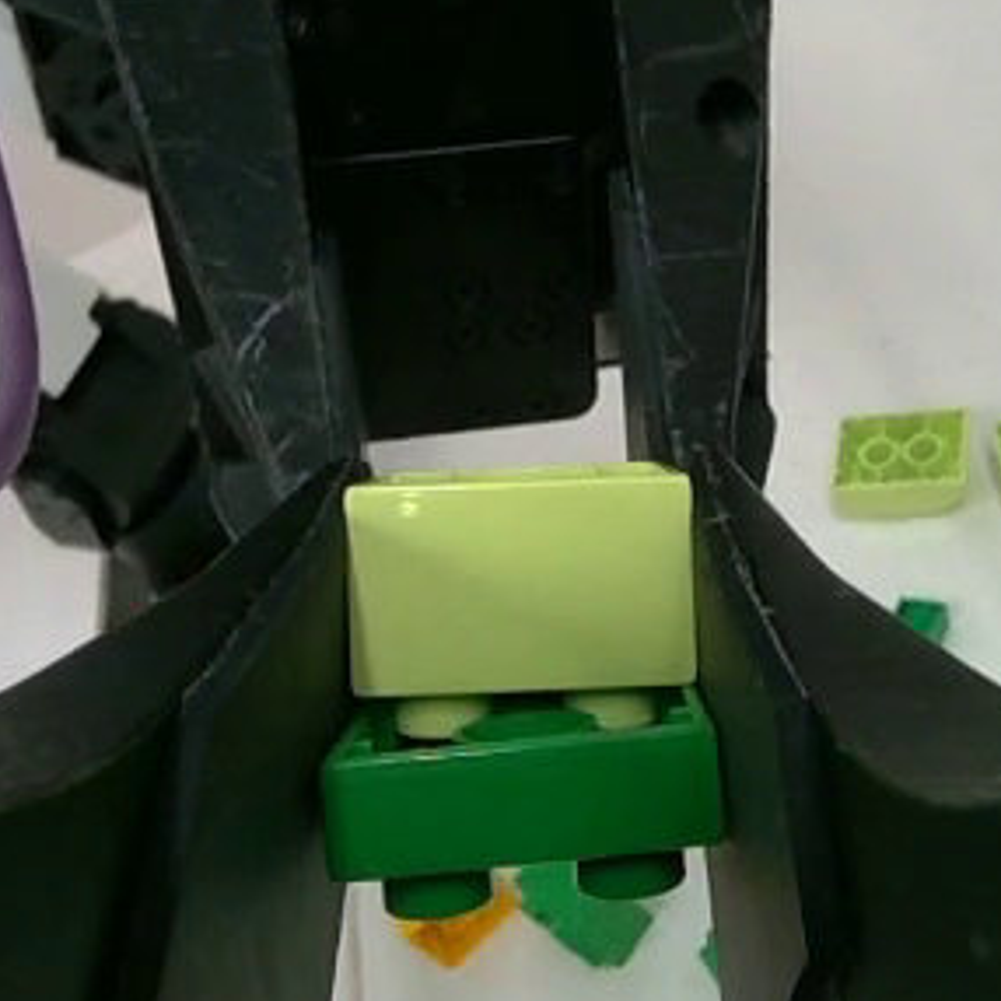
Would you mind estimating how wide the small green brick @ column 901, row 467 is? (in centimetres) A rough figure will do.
4 cm
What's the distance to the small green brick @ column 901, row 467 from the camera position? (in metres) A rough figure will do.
It's roughly 0.48 m from the lens.
